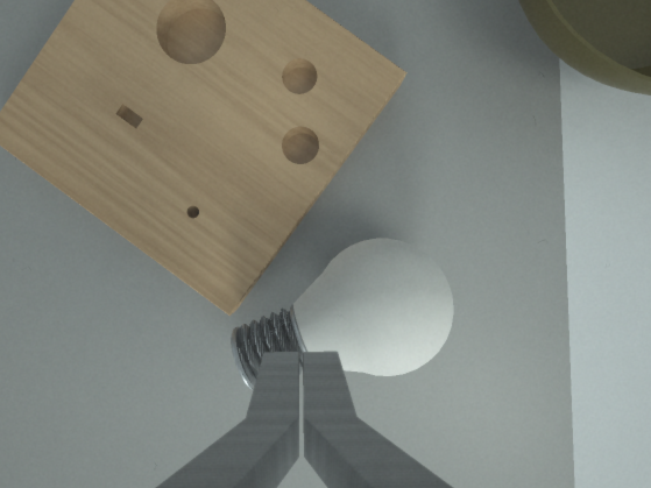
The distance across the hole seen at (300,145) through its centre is 16 mm.
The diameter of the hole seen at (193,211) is 5 mm.
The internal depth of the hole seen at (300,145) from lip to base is 10 mm.
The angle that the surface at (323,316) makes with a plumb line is 55 degrees.
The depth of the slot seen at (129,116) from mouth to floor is 6 mm.
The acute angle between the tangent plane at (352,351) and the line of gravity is 56 degrees.
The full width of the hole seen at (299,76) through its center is 15 mm.
